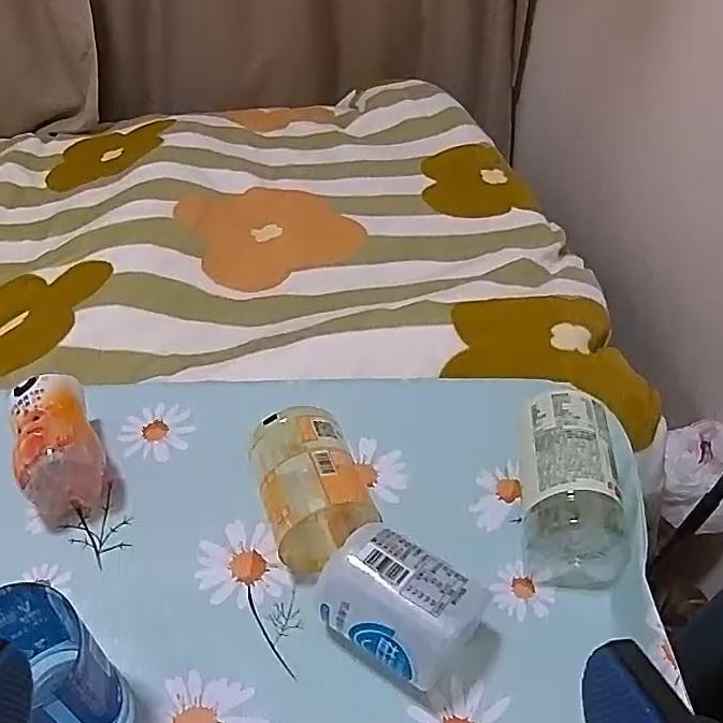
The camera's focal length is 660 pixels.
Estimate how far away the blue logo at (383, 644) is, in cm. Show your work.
Actual size: about 3.4 cm
Edge pixels: (358, 624), (411, 667)
Size in pixels = sqrt((411 - 358)^2 + (667 - 624)^2) = 68 px
Depth = focal length * actual size / size in pixels = 660 * 3.4 / 68 = 33.0 cm
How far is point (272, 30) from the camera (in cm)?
130.0
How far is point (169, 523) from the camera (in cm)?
40.9
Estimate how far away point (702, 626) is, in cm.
34.3
